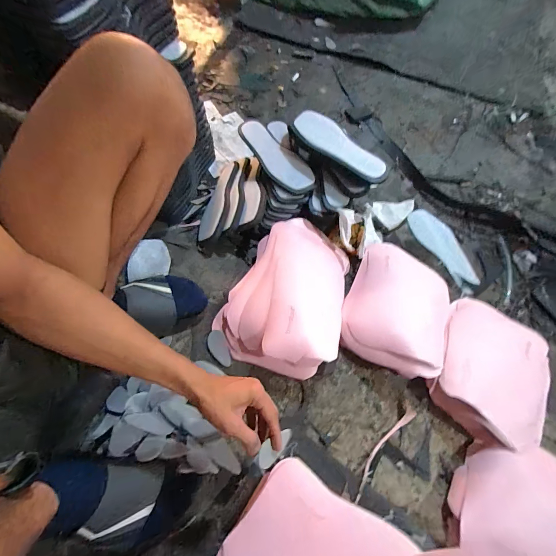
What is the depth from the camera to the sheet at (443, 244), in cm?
78.7
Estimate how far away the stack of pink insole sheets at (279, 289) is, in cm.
61.5
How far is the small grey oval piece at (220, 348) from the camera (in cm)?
56.4
